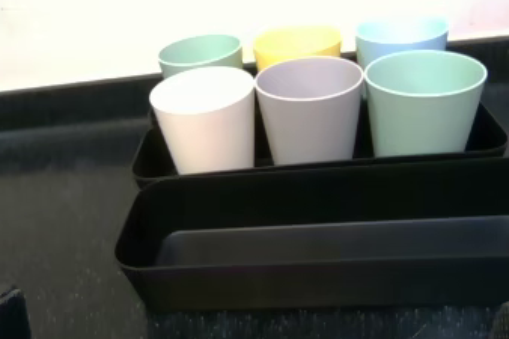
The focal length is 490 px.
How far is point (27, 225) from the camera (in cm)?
40.5
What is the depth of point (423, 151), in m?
0.34
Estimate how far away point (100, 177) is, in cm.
45.5
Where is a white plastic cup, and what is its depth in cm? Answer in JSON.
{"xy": [202, 137], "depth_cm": 34.9}
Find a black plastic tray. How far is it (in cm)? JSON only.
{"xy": [457, 232], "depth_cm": 32.6}
